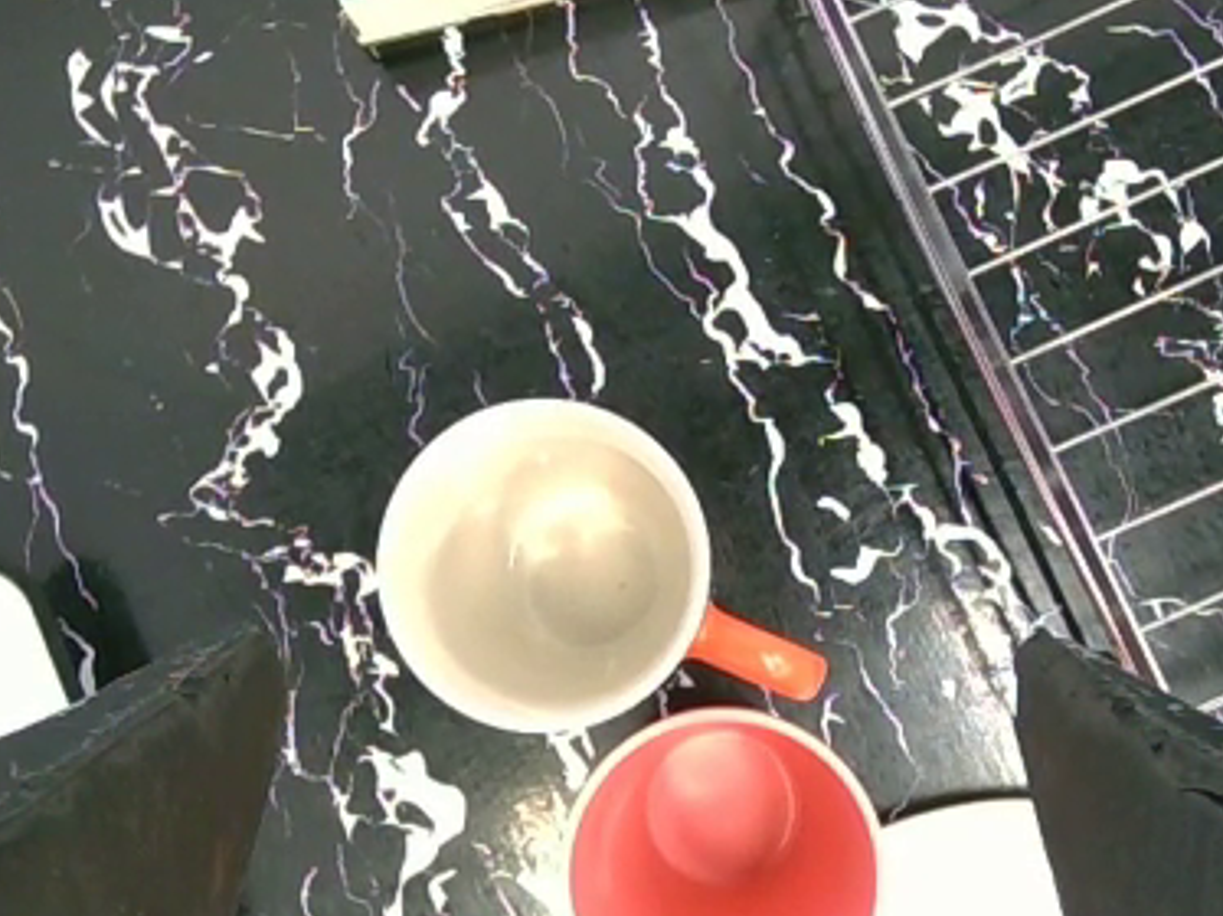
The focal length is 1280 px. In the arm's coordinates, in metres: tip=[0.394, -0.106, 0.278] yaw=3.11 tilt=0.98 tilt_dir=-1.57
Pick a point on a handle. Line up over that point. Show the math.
Handle: pixel (730, 646)
Going straight down, the gripper lands at: (687, 642)
Offset right in the picture ≈ 0.010 m
Offset up in the picture ≈ -0.001 m
Picture right, in the arm's axes = (cos(yaw), sin(yaw)) = (cos(3.11), sin(3.11)) = (-1.000, 0.032)
Picture up, in the arm's axes = (-sin(yaw), cos(yaw)) = (-0.032, -1.000)
Move = offset right × picture right + offset up × picture up = 0.010 × (-1.000, 0.032) + (-0.001) × (-0.032, -1.000) = (-0.010, 0.001) m
New position = tip + move = (0.394, -0.106) + (-0.010, 0.001) = (0.384, -0.105) m
Length of the move = √((-0.010)² + 0.001²) = 0.010 m
Lined up to begin with (within 0.02 m)? 0.010 < 0.02, so yes
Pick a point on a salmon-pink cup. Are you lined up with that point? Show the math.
Salmon-pink cup: pixel (721, 865)
Going straight down, the gripper lands at: (687, 642)
Offset right in the picture ≈ 0.008 m
Offset up in the picture ≈ -0.071 m
Picture right, in the arm's axes = (cos(yaw), sin(yaw)) = (cos(3.11), sin(3.11)) = (-1.000, 0.032)
Picture up, in the arm's axes = (-sin(yaw), cos(yaw)) = (-0.032, -1.000)
Move = offset right × picture right + offset up × picture up = 0.008 × (-1.000, 0.032) + (-0.071) × (-0.032, -1.000) = (-0.006, 0.071) m
New position = tip + move = (0.394, -0.106) + (-0.006, 0.071) = (0.388, -0.035) m
Length of the move = √((-0.006)² + 0.071²) = 0.071 m
Lined up (within 0.02 m)? 0.071 ≥ 0.02, so no
